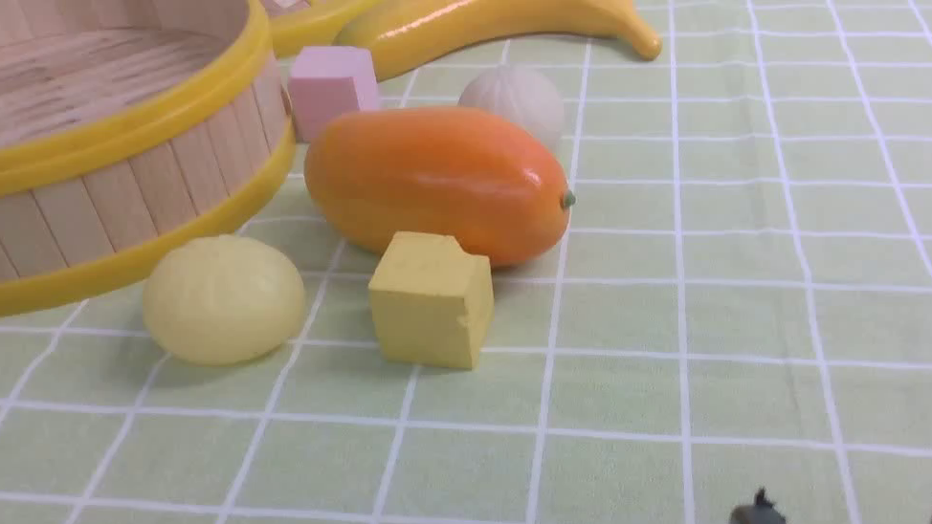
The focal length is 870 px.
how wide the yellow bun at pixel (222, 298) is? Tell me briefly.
The width across the yellow bun at pixel (222, 298) works out to 5.7 cm.
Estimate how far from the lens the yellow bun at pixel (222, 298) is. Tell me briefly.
The yellow bun at pixel (222, 298) has a depth from the camera of 30.6 cm.
